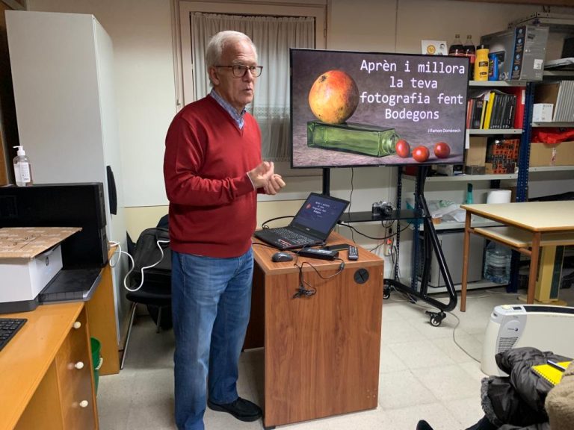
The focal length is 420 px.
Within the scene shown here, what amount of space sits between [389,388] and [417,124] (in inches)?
67.3

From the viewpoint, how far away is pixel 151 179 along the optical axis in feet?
9.74

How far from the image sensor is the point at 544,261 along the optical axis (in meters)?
2.96

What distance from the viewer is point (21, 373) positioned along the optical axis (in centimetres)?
101

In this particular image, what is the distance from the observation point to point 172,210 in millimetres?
1637

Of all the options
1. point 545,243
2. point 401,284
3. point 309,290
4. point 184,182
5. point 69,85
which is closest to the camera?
point 184,182

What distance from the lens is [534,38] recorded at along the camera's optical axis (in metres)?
2.99

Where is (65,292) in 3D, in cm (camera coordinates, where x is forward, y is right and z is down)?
(141, -74, 26)

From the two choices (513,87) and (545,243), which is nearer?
(545,243)

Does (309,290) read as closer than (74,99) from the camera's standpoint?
Yes

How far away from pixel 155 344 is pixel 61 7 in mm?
2193

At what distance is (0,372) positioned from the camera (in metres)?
1.02

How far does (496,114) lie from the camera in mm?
3203

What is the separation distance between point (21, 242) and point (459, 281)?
3126 mm

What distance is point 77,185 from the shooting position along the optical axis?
1633 mm

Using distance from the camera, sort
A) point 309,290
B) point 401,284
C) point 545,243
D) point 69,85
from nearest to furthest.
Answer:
point 309,290 < point 69,85 < point 545,243 < point 401,284

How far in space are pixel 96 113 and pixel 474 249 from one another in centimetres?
295

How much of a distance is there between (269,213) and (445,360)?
1547 mm

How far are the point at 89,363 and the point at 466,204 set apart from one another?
8.94 feet

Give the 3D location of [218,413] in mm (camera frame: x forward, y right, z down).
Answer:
(2010, -326, 946)

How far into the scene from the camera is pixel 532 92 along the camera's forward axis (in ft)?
10.6

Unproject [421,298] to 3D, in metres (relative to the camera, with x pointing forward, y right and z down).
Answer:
(3.10, 0.99, 0.61)

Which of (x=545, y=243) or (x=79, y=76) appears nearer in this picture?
(x=79, y=76)
